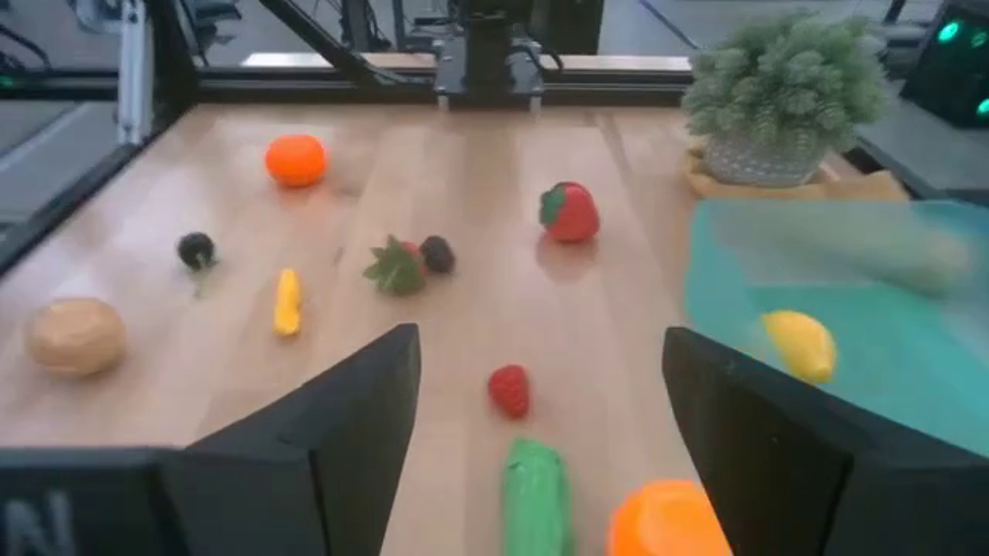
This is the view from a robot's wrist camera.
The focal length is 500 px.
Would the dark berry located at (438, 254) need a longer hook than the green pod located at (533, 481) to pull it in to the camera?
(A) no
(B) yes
(B)
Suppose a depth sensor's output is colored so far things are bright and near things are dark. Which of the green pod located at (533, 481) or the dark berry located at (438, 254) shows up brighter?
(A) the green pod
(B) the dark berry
(B)
